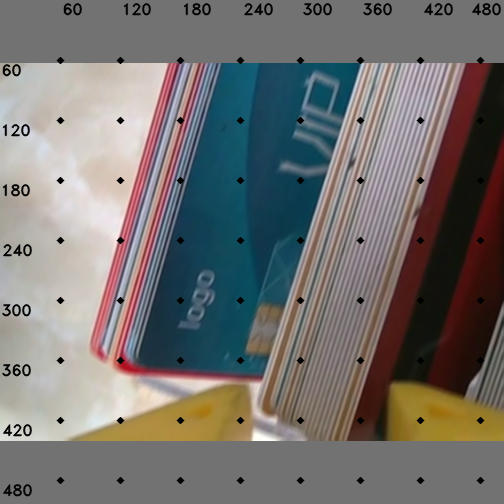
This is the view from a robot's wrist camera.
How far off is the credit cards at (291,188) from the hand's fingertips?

Roughly 4.2 cm.

